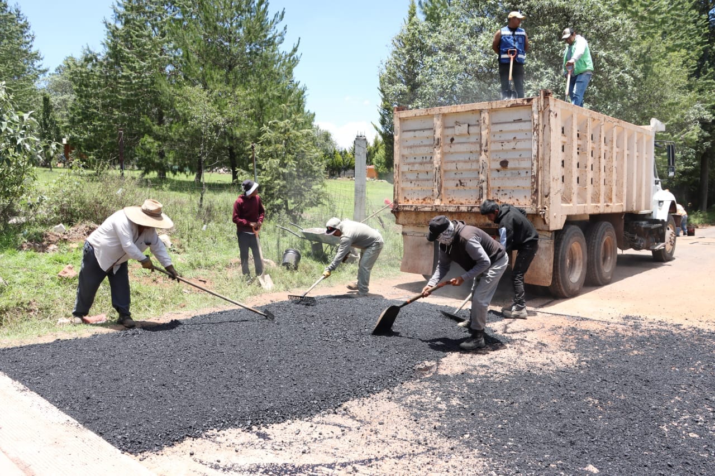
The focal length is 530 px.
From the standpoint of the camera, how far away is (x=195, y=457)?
10.1 feet

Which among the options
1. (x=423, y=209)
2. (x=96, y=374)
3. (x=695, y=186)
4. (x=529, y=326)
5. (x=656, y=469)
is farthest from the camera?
(x=695, y=186)

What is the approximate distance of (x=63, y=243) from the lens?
8.66 m

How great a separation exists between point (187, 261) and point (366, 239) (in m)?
3.52

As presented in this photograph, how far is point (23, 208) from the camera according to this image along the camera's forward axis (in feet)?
29.6

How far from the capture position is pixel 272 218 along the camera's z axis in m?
12.4

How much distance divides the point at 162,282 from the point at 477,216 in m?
4.85

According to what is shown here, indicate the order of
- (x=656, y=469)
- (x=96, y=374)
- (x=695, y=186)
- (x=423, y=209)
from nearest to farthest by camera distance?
(x=656, y=469)
(x=96, y=374)
(x=423, y=209)
(x=695, y=186)

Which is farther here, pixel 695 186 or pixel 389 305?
pixel 695 186

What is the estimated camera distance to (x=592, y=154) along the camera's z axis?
7.93 metres

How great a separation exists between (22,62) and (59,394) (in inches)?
1480

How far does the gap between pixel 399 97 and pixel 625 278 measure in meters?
14.1

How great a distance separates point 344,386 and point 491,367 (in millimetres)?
1439

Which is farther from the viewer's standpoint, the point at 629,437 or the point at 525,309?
the point at 525,309

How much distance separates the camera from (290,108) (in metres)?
18.2

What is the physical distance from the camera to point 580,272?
26.1ft

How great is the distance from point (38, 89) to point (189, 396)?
1732 inches

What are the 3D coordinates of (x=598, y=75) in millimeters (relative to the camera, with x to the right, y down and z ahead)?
(7153, -4841, 15625)

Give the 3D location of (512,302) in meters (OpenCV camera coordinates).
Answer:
(2.16, 0.89, 7.32)

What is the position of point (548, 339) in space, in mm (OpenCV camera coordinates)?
(2065, 1100, 5699)

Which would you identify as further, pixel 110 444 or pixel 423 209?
pixel 423 209

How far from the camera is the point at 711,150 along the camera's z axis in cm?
2509

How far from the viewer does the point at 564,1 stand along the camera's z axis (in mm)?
15031
